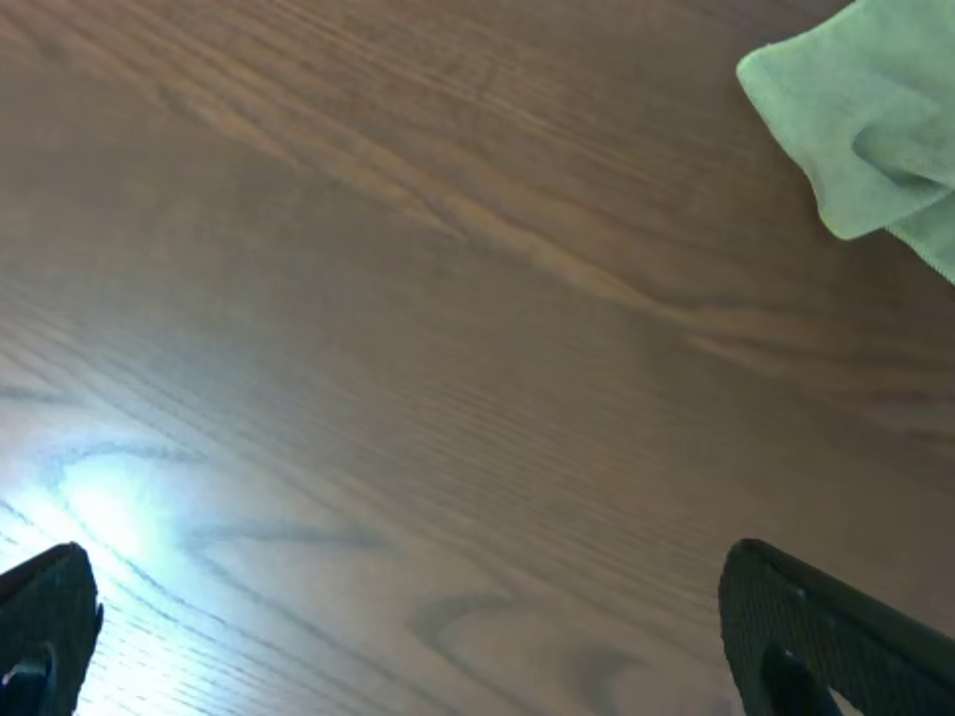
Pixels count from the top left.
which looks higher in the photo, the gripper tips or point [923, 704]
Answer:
The gripper tips.
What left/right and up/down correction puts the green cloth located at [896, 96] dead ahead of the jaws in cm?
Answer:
27.7 to the right / 5.4 up
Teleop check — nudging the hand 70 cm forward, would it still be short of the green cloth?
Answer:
No.
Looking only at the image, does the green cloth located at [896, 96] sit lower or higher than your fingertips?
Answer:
Higher.
